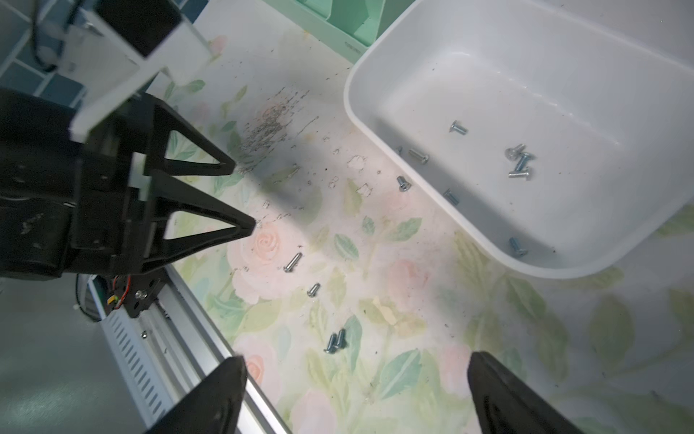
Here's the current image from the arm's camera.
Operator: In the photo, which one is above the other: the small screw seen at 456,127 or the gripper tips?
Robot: The small screw seen at 456,127.
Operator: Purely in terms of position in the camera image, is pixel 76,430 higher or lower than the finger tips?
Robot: Lower.
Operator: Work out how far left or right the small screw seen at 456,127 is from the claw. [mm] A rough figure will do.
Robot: 111 mm to the right.
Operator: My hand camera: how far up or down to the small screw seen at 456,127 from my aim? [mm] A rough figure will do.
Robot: 57 mm up.
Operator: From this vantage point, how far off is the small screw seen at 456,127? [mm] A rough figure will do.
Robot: 257 mm.
